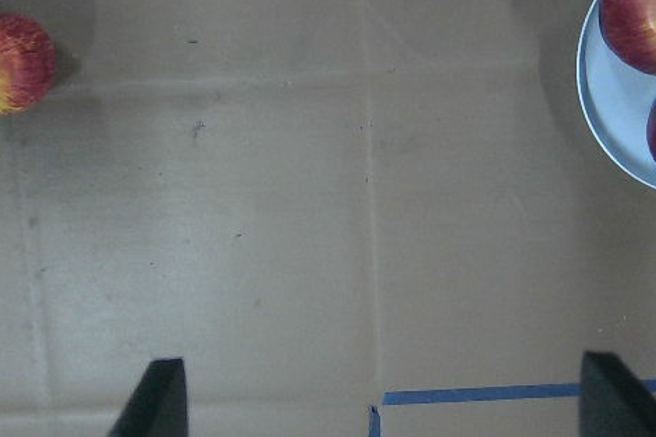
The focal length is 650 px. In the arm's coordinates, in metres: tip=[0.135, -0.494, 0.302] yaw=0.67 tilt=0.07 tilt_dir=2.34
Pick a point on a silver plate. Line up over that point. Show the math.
Silver plate: at (617, 95)
Spot straight below the gripper: (355, 204)
Error right in the image ≈ 0.181 m
Error up in the image ≈ 0.074 m
Image right, in the arm's axes = (cos(yaw), sin(yaw)) = (cos(0.67), sin(0.67)) = (0.784, 0.621)
Image up, in the arm's axes = (-sin(yaw), cos(yaw)) = (-0.621, 0.784)
Move = error right × image right + error up × image up = 0.181 × (0.784, 0.621) + 0.074 × (-0.621, 0.784) = (0.096, 0.170) m
New position = tip + move = (0.135, -0.494) + (0.096, 0.170) = (0.231, -0.324) m
Length of the move = √(0.096² + 0.170²) = 0.195 m
Already lined up (within 0.02 m)? 0.195 ≥ 0.02, so no
